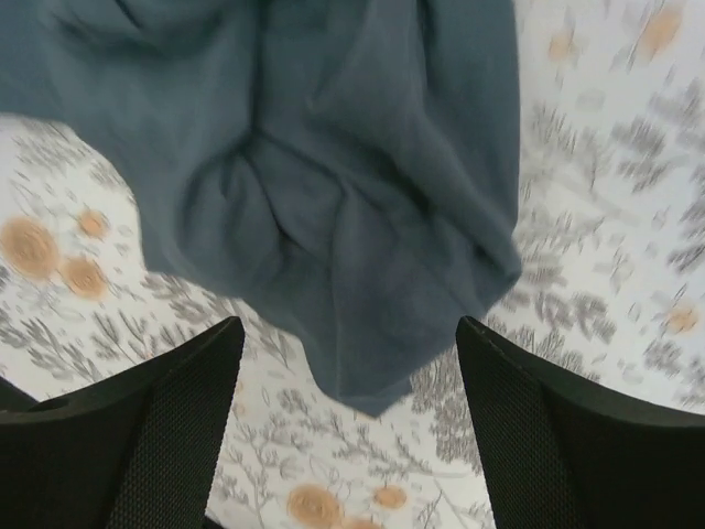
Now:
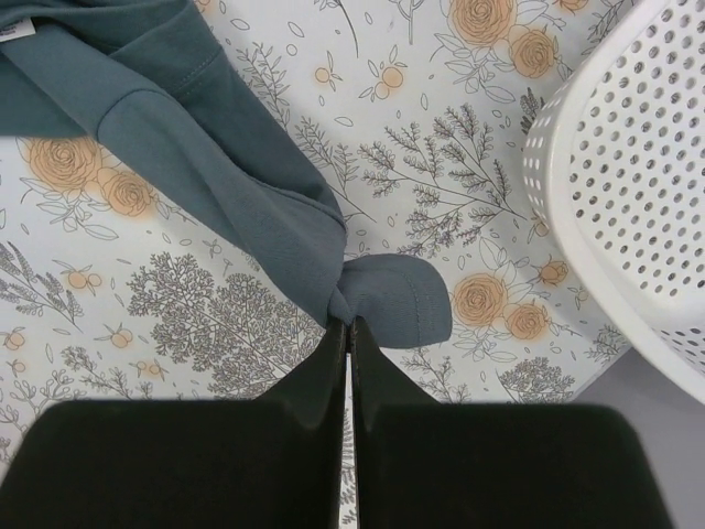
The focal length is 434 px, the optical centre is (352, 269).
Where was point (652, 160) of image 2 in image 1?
out of view
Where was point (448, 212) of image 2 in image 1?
out of view
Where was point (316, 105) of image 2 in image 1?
[553, 88]
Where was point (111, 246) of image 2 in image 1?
hidden
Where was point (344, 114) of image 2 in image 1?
[591, 92]
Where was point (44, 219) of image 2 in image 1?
hidden
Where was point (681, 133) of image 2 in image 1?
out of view
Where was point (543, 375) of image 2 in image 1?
out of view
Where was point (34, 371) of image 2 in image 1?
[253, 415]
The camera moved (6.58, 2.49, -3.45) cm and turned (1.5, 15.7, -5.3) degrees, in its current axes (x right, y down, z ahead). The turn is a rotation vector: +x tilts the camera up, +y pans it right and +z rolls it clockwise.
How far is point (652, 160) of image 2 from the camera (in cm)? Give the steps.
Match in image 1: out of view, so can't triangulate
Depth by eye ≈ 28.2 cm
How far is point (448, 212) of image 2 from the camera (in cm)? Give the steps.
Match in image 1: out of view, so can't triangulate
Depth by eye ≈ 28.4 cm
